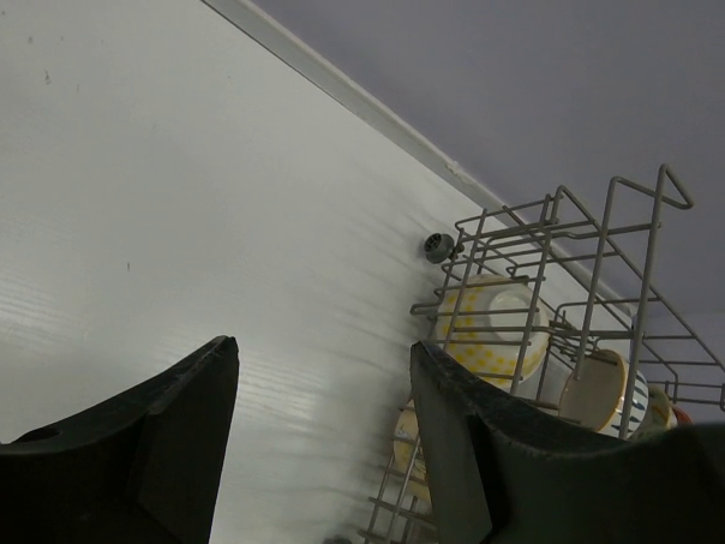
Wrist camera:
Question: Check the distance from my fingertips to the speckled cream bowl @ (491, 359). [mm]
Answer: 328

